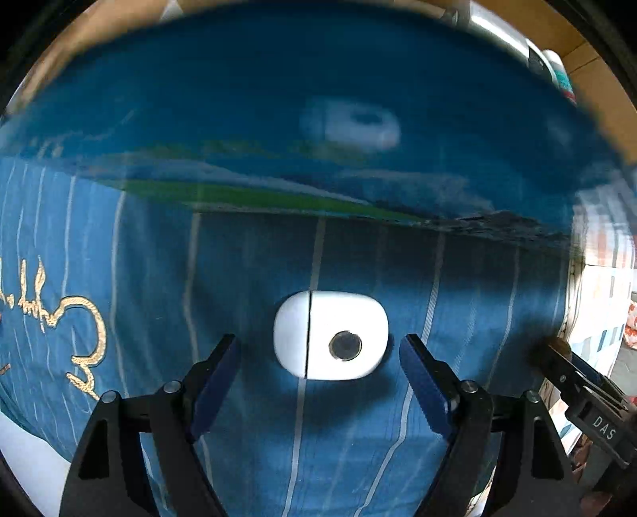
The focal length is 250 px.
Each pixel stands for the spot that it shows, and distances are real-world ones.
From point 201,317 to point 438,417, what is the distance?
0.113 m

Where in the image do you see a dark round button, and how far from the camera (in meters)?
[346,346], 0.105 meters

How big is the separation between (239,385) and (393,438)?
94mm

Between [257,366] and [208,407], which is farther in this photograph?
[257,366]

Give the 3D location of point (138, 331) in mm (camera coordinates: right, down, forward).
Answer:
(-107, 36, 112)

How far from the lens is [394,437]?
4.49 inches

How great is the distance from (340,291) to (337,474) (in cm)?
12.1

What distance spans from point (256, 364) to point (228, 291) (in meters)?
0.039

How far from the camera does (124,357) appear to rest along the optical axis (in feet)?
0.369

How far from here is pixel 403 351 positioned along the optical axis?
0.345 ft

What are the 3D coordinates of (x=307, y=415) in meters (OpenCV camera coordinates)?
(-0.007, 0.077, 0.113)

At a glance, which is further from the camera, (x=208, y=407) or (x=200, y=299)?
(x=200, y=299)

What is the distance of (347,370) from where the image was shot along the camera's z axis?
10.5 centimetres

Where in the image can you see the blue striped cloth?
(159, 278)

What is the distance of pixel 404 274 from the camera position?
11.0 cm

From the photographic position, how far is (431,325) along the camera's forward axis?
11.1 centimetres

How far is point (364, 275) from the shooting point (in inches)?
4.34

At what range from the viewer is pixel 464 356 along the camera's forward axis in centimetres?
11.2
